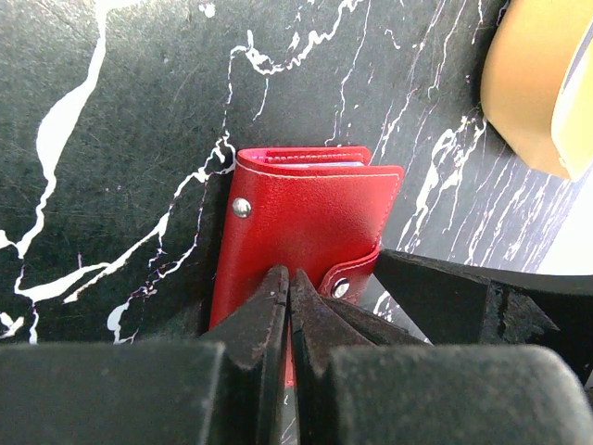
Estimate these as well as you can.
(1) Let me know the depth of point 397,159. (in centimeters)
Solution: I'd estimate 19.9 centimeters.
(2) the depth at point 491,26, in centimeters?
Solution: 20.8 centimeters, roughly.
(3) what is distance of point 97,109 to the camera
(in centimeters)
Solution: About 9.4 centimeters from the camera.
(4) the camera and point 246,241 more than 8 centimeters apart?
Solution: Yes
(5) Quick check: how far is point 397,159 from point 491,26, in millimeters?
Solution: Just about 88 millimeters.
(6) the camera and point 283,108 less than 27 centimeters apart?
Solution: Yes
